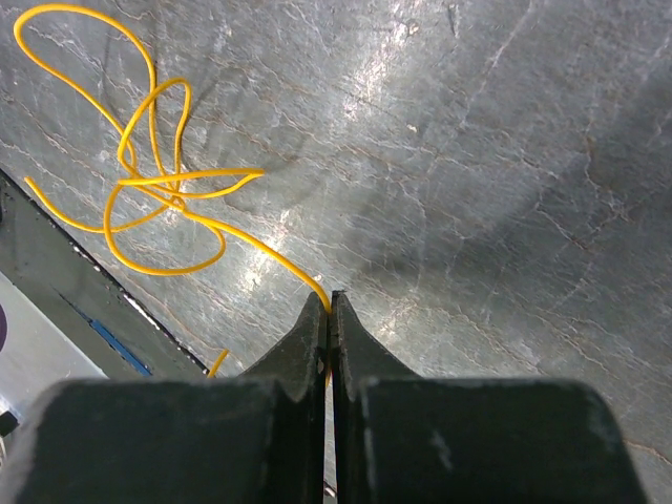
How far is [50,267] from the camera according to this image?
0.29 m

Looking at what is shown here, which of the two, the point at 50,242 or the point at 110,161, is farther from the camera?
the point at 50,242

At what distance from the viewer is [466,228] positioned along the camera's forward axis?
0.418 ft

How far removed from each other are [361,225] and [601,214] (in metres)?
0.07

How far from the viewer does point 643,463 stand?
0.444ft

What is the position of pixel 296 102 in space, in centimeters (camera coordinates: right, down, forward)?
(-1.2, -5.0, 13.6)

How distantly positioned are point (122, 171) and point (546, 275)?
0.628ft

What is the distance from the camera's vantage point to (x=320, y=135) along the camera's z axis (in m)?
0.14

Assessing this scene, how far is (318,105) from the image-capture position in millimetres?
133

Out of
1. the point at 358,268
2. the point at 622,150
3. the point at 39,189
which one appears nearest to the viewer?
the point at 622,150

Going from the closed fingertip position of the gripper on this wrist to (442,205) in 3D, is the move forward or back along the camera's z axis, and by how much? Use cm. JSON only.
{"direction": "back", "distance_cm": 2.1}

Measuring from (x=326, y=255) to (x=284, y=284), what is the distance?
1.19 inches

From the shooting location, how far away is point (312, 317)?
11.6 centimetres

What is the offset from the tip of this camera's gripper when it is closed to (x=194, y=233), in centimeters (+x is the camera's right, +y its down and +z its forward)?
(-6.4, -2.7, 4.6)

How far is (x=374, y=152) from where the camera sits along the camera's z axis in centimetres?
13.1

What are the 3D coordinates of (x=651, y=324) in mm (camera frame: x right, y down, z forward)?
(89, 20, 114)

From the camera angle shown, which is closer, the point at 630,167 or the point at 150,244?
the point at 630,167

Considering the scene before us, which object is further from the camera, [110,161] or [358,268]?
[110,161]

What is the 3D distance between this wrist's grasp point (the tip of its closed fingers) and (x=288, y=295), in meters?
0.04

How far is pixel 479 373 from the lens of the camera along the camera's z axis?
151 millimetres

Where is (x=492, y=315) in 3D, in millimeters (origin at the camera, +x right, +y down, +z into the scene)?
(53, 21, 137)

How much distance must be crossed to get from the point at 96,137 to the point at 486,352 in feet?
0.66

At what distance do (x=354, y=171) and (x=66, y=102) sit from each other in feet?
0.51

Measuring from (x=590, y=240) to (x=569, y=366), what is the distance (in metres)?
0.05

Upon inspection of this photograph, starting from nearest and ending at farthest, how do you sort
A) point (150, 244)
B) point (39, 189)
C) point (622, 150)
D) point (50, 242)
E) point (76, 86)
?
point (622, 150) < point (76, 86) < point (150, 244) < point (39, 189) < point (50, 242)

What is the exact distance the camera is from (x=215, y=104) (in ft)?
0.50

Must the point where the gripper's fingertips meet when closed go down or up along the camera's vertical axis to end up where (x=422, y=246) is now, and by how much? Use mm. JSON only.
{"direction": "up", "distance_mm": 20}
